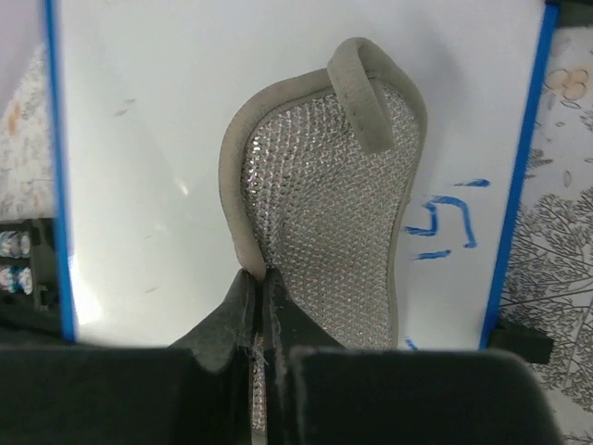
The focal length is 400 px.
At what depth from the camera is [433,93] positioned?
185mm

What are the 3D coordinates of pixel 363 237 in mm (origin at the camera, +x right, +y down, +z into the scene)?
(24, 6, 147)

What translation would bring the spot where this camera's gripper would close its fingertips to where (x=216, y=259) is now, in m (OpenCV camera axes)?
(-0.024, -0.003, 0.038)

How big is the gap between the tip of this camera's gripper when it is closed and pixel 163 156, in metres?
0.07

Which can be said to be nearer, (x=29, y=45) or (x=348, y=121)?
(x=348, y=121)

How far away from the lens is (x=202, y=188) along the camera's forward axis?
0.18m

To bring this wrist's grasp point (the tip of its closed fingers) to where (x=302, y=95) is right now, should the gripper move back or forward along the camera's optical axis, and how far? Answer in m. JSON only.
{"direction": "back", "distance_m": 0.026}

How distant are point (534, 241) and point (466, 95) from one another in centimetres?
8.5

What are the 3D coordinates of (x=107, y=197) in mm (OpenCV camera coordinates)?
(-86, -12, 174)

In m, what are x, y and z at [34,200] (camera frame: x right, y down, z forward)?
(-0.435, -0.036, 0.627)

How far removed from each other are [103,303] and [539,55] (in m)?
0.23

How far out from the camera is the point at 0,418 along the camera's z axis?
0.03m

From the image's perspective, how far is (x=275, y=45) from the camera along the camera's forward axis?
0.17 metres

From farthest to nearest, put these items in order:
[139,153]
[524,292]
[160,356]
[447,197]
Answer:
[524,292] → [447,197] → [139,153] → [160,356]

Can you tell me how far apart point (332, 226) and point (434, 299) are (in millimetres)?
93

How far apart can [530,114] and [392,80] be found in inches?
3.49

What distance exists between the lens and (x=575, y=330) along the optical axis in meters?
0.20

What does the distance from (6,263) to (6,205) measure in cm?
21.0

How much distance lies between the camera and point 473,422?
0.03 m

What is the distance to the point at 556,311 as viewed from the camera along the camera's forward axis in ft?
0.69

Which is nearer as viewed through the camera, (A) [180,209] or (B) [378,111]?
(B) [378,111]

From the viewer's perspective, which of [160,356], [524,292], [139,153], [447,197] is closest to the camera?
[160,356]

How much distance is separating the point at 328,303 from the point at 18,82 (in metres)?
0.73

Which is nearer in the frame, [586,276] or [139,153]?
[139,153]

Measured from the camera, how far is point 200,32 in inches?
6.59

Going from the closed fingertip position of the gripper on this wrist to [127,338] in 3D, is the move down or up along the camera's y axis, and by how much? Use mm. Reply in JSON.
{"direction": "down", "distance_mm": 37}

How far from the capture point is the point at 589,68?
0.637 feet
